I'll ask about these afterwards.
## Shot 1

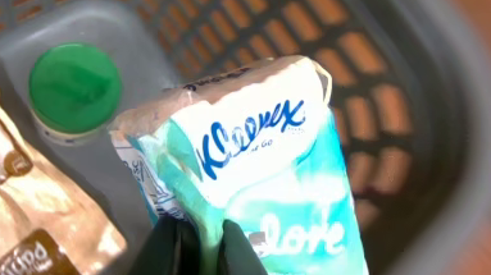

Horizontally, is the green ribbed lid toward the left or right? left
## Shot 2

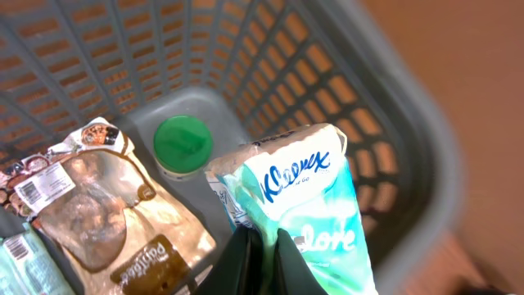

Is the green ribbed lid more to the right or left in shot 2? left
